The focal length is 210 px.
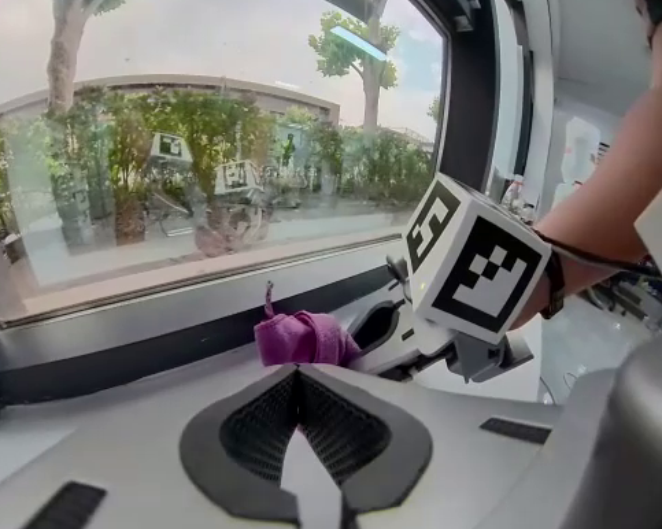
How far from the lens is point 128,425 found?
98mm

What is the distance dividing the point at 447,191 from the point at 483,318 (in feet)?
0.247

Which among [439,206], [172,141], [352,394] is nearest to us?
[352,394]

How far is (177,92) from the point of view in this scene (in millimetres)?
145

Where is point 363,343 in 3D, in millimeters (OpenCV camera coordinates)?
(35, 81, 209)

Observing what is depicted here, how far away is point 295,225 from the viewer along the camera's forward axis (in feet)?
1.037

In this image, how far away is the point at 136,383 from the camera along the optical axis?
0.132 metres

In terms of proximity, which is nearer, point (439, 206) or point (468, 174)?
point (439, 206)

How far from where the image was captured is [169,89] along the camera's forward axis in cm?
13.7

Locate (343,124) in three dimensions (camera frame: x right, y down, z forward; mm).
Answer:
(27, -227, 301)

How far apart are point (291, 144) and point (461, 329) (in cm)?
28.3

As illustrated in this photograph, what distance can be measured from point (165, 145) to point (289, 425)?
0.275 metres

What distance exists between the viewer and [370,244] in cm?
42.3

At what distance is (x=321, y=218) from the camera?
1.134 feet

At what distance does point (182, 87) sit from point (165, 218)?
15.3 cm

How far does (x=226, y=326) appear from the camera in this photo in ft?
0.611

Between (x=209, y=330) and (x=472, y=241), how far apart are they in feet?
0.707

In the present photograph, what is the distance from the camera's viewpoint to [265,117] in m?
0.221

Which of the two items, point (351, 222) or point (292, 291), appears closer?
point (292, 291)

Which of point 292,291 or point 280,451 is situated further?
point 292,291

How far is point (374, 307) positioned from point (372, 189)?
11.02 inches

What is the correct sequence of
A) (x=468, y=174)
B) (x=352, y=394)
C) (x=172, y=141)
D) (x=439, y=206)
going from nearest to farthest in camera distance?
1. (x=352, y=394)
2. (x=439, y=206)
3. (x=172, y=141)
4. (x=468, y=174)

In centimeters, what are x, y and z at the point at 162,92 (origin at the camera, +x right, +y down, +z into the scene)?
(-16.8, -18.5, 13.4)
